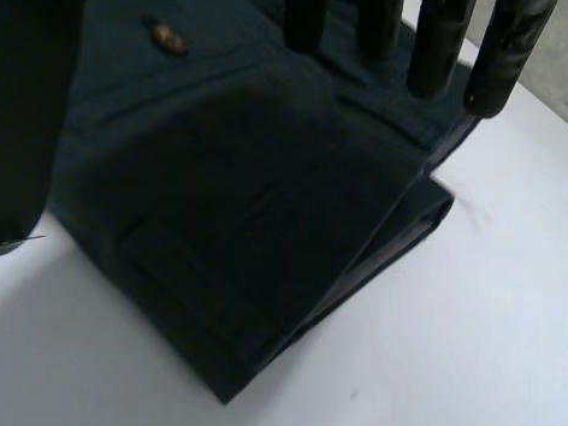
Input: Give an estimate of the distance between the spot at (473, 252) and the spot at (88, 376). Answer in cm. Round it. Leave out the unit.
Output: 23
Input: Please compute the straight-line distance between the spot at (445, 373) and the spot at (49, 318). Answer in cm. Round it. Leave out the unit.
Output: 17
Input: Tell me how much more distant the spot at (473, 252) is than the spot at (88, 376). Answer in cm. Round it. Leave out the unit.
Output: 14
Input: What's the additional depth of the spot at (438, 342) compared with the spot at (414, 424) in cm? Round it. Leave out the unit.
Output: 3
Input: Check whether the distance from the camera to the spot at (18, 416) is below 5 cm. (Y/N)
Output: N
